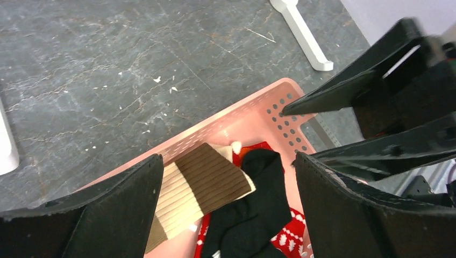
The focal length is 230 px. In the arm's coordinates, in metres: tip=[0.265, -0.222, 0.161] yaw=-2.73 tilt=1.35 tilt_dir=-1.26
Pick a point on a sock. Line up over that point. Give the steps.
Sock: at (250, 220)
Where the gripper would land: (181, 193)
Error right in the image: about 0.085 m
Error up in the image: about -0.026 m
Image right, in the arm's axes = (cos(yaw), sin(yaw)) = (cos(-2.73), sin(-2.73)) = (-0.916, -0.400)
Image up, in the arm's axes = (-sin(yaw), cos(yaw)) = (0.400, -0.916)
Move = error right * image right + error up * image up = 0.085 * (-0.916, -0.400) + (-0.026) * (0.400, -0.916) = (-0.088, -0.010) m
New position = tip + move = (0.265, -0.222) + (-0.088, -0.010) = (0.177, -0.232) m
Length of the move = sqrt((-0.088)^2 + (-0.010)^2) = 0.089 m
Lined up before the move (within 0.02 m)? 0.089 >= 0.02, so no
